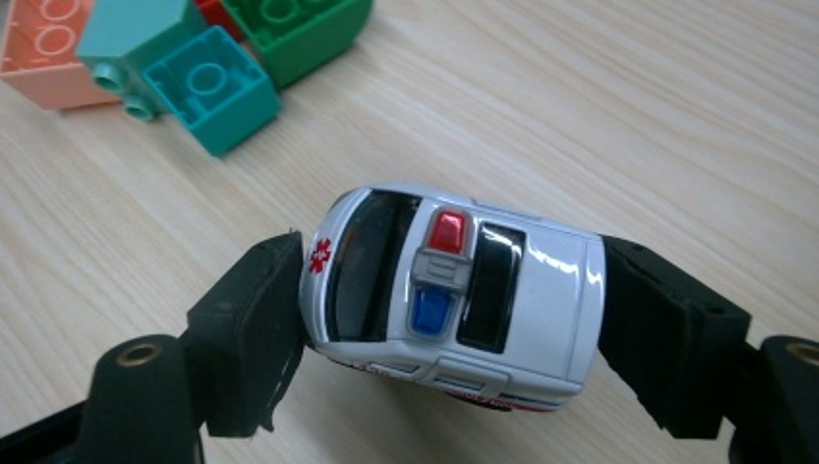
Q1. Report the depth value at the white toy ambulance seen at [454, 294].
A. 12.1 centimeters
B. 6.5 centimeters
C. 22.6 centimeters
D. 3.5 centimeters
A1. B

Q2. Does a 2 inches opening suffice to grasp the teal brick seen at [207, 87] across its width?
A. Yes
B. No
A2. A

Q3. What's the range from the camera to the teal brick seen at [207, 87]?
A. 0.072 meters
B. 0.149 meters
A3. B

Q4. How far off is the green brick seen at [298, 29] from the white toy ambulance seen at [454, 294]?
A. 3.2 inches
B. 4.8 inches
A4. B

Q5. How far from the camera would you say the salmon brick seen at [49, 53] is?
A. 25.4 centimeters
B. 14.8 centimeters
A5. B

